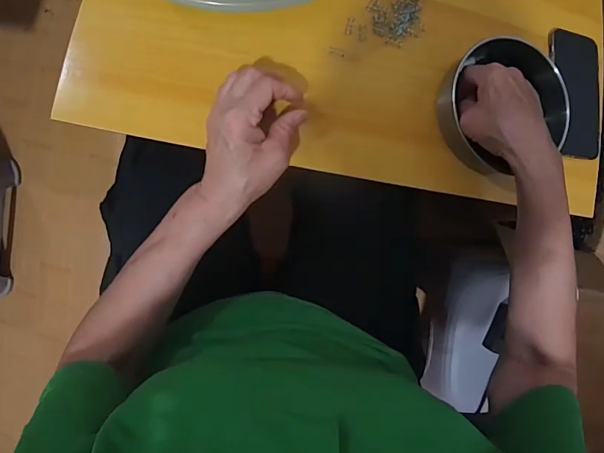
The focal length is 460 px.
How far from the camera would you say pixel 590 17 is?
0.43 meters

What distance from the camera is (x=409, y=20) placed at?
15.96 inches

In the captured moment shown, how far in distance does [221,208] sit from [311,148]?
0.11m

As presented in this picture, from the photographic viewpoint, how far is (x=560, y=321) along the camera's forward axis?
0.34 m

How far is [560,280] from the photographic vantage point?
332 millimetres

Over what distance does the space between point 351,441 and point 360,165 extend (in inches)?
10.36

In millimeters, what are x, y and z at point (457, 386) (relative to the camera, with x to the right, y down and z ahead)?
(237, 261, 659)

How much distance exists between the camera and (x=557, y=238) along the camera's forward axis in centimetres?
32.8

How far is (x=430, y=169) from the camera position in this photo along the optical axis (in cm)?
43.5

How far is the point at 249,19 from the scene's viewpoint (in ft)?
1.30

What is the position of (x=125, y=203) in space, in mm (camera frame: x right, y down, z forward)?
(-221, -22, 538)

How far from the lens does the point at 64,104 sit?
1.256ft

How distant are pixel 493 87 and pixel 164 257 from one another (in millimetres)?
306

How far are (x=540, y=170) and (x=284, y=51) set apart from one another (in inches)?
9.93

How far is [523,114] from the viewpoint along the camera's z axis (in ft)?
1.08

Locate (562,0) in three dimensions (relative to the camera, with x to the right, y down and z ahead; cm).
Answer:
(30.6, -25.6, 41.9)
